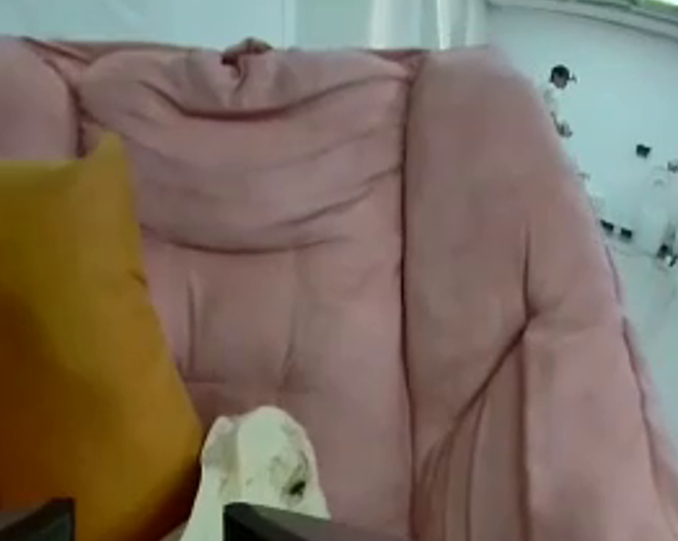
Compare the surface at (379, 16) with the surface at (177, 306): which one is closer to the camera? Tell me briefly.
Looks like the surface at (177, 306).
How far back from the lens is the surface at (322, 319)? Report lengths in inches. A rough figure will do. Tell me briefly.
Depth: 16 inches.
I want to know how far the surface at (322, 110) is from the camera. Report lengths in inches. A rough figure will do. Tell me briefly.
The depth is 16 inches.
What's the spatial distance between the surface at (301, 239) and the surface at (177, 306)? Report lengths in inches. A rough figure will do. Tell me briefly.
Just about 6 inches.
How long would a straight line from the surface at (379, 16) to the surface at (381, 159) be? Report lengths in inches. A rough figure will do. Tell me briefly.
Looks like 103 inches.
